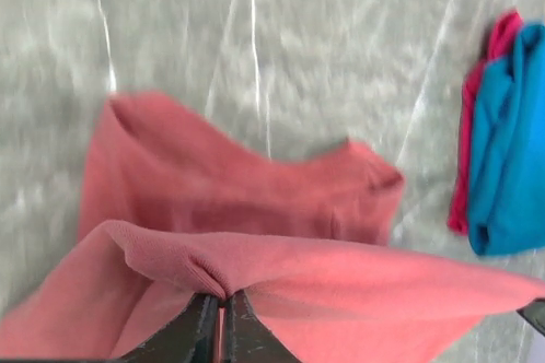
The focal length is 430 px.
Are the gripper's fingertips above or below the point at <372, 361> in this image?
Above.
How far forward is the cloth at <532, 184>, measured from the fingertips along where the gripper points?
22.0 cm.
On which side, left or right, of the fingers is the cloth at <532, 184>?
Right.
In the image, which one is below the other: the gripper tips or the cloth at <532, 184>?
The gripper tips.
